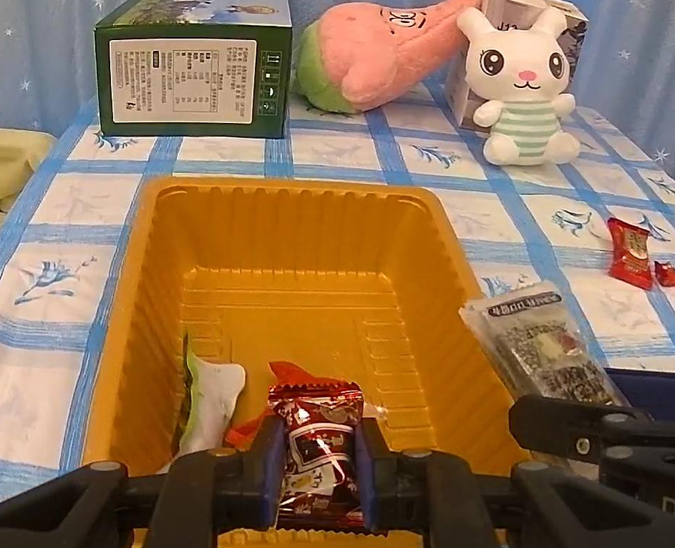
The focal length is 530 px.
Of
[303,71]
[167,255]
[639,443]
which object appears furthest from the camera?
[303,71]

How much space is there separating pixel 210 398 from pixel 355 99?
394 mm

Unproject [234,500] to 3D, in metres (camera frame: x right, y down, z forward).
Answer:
(-0.019, 0.041, 0.090)

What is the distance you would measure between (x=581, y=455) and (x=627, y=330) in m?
0.314

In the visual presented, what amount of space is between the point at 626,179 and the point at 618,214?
0.119m

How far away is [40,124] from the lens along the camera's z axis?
1037mm

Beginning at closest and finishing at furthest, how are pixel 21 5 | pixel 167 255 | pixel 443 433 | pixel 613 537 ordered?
pixel 613 537 → pixel 443 433 → pixel 167 255 → pixel 21 5

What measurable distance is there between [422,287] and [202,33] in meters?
0.335

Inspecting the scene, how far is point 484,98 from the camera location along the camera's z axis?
1.905ft

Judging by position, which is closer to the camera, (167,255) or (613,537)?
(613,537)

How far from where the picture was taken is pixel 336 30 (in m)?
0.594

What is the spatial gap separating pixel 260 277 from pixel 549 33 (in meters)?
0.439

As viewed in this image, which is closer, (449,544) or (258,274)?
(449,544)

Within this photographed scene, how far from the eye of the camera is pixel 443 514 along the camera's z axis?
0.077 metres

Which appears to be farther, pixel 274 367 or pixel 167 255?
pixel 167 255

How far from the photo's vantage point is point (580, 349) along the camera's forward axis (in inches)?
7.61

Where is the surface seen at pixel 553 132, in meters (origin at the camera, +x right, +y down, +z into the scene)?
(0.248, -0.164, 0.565)

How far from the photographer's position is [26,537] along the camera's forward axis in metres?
0.061

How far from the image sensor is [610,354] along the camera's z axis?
388 mm

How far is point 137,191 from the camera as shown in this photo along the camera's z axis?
46.3 centimetres

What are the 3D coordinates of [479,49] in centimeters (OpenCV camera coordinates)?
(16.0, -25.4, 54.9)

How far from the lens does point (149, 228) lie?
0.326 metres

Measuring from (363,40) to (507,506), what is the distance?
585 millimetres
